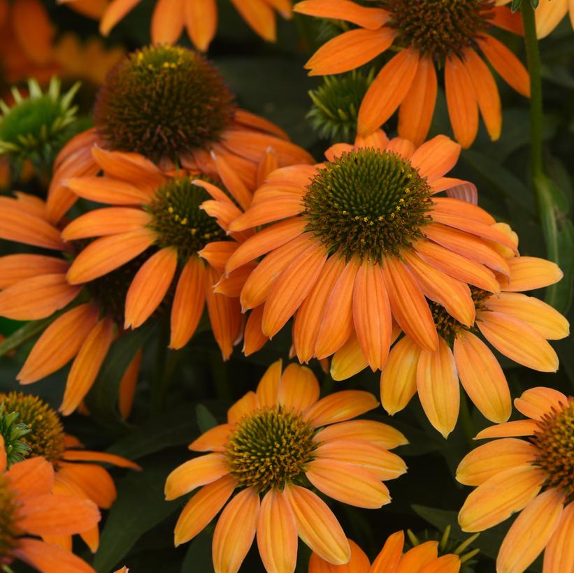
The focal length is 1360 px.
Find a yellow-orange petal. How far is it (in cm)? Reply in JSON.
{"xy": [87, 365], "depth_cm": 42.5}
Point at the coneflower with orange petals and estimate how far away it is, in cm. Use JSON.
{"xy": [366, 248], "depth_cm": 38.0}
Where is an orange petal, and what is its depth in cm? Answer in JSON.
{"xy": [371, 314], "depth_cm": 36.6}
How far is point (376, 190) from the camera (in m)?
0.38
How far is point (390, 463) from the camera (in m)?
0.36
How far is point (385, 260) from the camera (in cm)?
37.9
